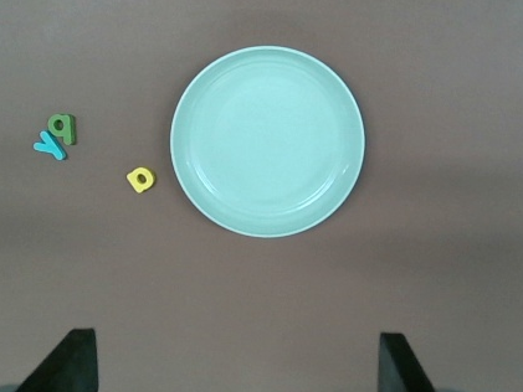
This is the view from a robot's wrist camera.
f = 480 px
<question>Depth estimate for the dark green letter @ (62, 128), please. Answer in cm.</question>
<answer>51.2</answer>
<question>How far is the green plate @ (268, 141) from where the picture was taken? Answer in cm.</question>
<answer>50.9</answer>
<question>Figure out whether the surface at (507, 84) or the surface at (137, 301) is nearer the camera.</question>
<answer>surface at (507, 84)</answer>
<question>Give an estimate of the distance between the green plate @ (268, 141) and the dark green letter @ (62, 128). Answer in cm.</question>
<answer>21.9</answer>
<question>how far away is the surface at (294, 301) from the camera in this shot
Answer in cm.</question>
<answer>56.5</answer>
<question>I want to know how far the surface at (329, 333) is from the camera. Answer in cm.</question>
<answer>57.4</answer>
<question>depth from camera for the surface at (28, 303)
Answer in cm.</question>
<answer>57.7</answer>
